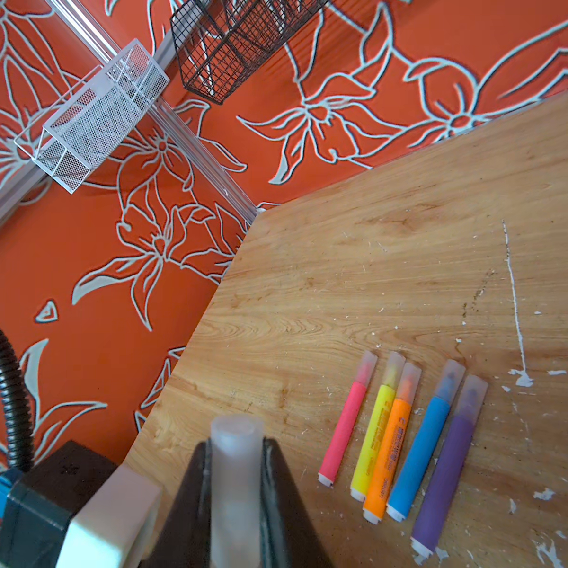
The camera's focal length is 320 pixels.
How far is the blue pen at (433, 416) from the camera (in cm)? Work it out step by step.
Physical size ≈ 13.3 cm
Edge pixels: (394, 518), (456, 361)
Size in pixels = √((456 − 394)² + (518 − 361)²) = 169 px
Distance from the camera = focal length × physical size / size in pixels = 320 × 13.3 / 169 = 25.2 cm
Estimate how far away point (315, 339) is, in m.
0.437
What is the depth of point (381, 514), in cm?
26.1
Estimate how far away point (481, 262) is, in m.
0.336
